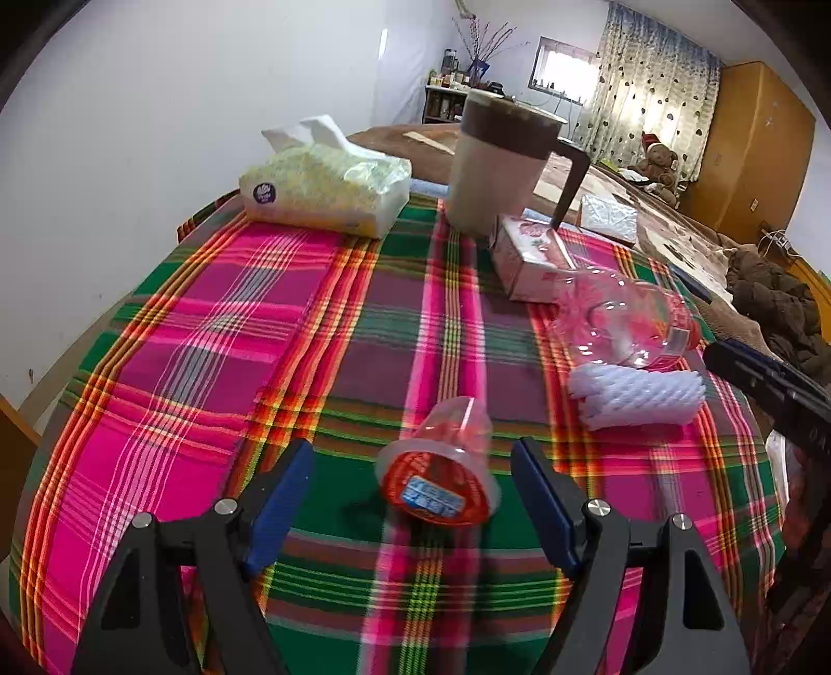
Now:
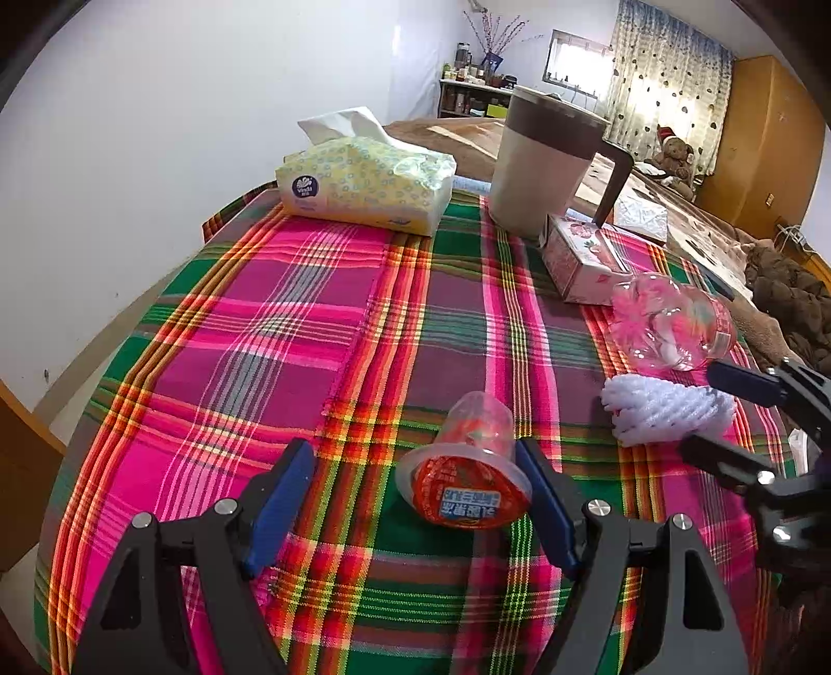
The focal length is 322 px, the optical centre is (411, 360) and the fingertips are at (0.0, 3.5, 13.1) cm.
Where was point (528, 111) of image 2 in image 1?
[480, 114]
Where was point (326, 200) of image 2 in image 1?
[283, 206]
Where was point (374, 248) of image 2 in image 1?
[324, 251]
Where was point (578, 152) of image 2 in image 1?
[532, 154]
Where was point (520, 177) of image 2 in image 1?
[472, 179]
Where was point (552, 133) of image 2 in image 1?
[505, 135]
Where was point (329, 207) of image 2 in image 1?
[285, 212]
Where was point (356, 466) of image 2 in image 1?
[279, 448]
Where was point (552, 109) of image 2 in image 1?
[504, 112]
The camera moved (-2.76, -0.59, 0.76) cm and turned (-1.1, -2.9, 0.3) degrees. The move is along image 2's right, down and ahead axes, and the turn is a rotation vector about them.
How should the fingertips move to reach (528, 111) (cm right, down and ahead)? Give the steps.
In image 1: (480, 114)
Lens distortion: too large to triangulate
Estimated depth ~ 17.9 cm
Right of the camera ~ 9.0 cm
Down from the camera ~ -19.1 cm
Offset = (right, down, depth) - fingertips = (9.0, -19.1, 17.9) - (0.0, 3.5, 13.1) = (9.0, -22.6, 4.8) cm
Would the fingertips close on that exact spot? no
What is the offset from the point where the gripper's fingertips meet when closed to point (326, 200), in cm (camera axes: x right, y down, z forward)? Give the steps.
In image 1: (283, 206)
Lens distortion: too large to triangulate
Estimated depth ~ 22.1 cm
Right of the camera ~ -6.6 cm
Down from the camera ~ -12.4 cm
Offset = (right, down, depth) - fingertips = (-6.6, -12.4, 22.1) - (0.0, 3.5, 13.1) = (-6.6, -15.9, 9.0) cm
Would the fingertips close on that exact spot? no
